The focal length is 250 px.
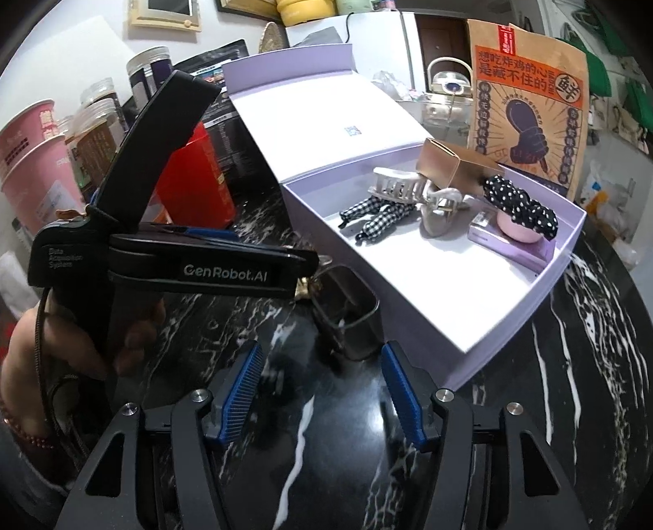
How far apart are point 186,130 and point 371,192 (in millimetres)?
180

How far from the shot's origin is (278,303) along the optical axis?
8.02 inches

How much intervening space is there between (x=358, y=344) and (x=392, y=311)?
0.027m

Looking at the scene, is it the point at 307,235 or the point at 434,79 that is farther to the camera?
the point at 434,79

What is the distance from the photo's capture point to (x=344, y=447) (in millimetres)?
112

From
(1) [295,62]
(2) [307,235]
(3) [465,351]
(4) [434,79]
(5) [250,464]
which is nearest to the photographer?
(3) [465,351]

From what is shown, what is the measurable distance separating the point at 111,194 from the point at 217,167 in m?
0.236

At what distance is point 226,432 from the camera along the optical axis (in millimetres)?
59

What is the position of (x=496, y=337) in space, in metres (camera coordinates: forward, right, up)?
(0.104, 0.088, -0.036)

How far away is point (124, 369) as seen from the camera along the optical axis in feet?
0.330

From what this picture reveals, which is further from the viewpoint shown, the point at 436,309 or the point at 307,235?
the point at 307,235

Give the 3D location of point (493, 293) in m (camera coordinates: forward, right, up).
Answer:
(0.167, 0.131, -0.021)

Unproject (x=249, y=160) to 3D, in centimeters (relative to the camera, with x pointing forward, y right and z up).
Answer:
(36.5, -12.1, 16.7)

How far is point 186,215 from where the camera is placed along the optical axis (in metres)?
0.271

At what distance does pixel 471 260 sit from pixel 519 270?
49 mm

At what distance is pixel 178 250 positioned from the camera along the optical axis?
8.4cm

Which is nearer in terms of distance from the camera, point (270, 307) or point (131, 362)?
point (131, 362)

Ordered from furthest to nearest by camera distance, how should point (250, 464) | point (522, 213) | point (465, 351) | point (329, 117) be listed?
point (329, 117) > point (522, 213) > point (250, 464) > point (465, 351)

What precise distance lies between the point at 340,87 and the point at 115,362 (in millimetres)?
423

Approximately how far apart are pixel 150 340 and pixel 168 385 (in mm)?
68

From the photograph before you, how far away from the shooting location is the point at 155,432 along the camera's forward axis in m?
0.052

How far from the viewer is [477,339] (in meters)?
0.087

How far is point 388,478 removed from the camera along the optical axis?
94 mm
